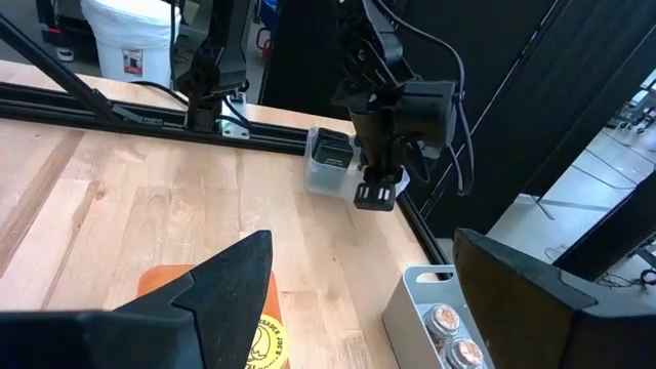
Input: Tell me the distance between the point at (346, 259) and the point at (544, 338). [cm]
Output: Roughly 43.3cm in a straight line.
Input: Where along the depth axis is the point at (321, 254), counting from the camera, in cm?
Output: Estimated at 48.3cm.
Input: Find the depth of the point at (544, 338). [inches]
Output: 2.6in or so.
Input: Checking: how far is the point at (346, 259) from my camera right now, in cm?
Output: Maybe 49.1cm.
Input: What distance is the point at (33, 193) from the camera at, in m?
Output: Depth: 0.411m.
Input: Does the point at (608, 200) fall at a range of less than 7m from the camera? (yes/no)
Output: yes
